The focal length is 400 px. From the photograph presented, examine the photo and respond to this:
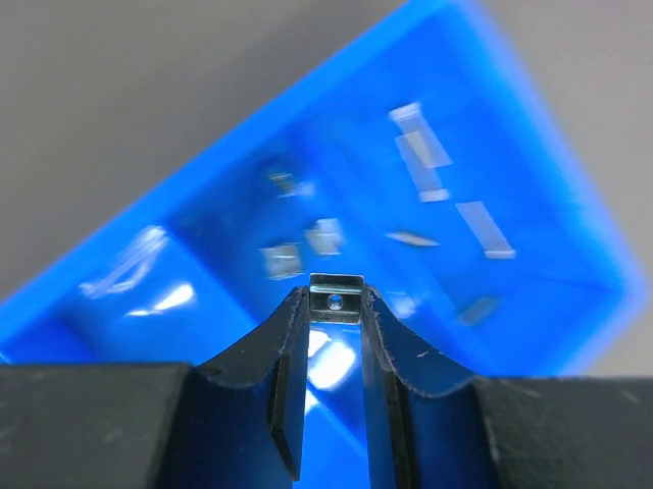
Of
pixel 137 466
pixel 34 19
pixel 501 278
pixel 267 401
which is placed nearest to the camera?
pixel 137 466

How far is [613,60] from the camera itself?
0.32 m

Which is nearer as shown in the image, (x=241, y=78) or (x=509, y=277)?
(x=241, y=78)

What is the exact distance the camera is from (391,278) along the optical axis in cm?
26.9

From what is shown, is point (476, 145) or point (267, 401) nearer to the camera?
point (267, 401)

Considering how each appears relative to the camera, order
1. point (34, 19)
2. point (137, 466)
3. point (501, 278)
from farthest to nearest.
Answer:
point (501, 278) > point (34, 19) > point (137, 466)

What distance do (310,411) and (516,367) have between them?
0.423 ft

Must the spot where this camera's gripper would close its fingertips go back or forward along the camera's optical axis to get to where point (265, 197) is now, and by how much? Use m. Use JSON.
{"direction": "forward", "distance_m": 0.097}

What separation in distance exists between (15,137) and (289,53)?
0.530 ft

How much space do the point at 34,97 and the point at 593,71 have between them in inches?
15.17

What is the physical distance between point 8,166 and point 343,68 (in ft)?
0.62

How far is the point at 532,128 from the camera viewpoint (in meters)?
0.20

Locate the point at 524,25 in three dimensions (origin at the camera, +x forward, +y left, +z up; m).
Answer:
(0.293, -0.144, 0.163)

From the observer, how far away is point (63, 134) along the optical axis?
0.720 ft

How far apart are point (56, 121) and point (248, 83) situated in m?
0.11

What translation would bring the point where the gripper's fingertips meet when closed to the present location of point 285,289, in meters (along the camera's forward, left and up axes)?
(0.103, 0.030, -0.009)

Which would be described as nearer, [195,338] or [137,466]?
[137,466]

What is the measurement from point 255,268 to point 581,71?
291 millimetres

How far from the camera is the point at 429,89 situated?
0.23m

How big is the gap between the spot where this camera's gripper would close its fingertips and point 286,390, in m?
0.07

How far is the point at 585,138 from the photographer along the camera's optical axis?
312 millimetres

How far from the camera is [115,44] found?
225mm

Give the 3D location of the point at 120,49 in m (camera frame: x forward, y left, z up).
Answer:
(0.225, 0.121, 0.112)

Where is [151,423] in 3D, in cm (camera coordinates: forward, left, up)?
(3.3, 1.5, -1.5)

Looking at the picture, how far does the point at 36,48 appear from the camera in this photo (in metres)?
0.21

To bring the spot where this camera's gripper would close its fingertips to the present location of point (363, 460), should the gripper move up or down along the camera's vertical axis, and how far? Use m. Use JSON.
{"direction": "down", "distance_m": 0.112}

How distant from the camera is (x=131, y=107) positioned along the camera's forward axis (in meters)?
0.23
